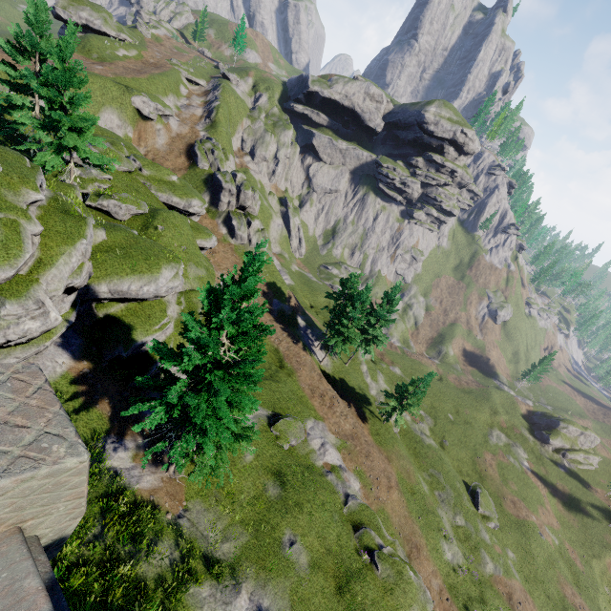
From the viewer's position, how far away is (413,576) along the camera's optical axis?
20.5m

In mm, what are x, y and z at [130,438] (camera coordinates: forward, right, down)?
(16188, -9283, 7057)

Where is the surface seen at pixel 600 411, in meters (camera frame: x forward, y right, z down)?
(79.50, 76.64, 27.70)

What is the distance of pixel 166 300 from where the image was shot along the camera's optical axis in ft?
72.5

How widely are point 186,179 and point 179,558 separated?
157 feet

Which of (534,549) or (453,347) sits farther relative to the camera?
(453,347)

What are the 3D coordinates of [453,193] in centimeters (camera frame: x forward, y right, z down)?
(7988, 3881, -2933)

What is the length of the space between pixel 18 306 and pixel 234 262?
32.3 m

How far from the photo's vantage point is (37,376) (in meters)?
3.19

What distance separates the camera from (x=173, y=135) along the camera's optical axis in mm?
50906

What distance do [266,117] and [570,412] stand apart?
101 m

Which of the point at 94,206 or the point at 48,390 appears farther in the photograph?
the point at 94,206

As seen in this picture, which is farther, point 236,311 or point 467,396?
point 467,396

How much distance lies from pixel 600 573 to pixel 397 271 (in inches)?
2444

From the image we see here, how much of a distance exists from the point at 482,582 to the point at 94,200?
50.0m

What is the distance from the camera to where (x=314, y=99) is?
72.0m

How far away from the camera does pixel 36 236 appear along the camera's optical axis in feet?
45.4

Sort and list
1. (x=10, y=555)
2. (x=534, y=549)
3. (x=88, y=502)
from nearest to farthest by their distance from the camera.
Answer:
1. (x=10, y=555)
2. (x=88, y=502)
3. (x=534, y=549)

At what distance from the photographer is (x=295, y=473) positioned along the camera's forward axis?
2277cm

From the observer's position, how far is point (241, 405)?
1520 centimetres

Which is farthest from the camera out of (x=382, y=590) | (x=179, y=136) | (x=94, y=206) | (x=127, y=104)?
(x=179, y=136)

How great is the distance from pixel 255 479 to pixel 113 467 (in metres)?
9.56

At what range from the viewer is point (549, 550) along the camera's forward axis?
40688mm
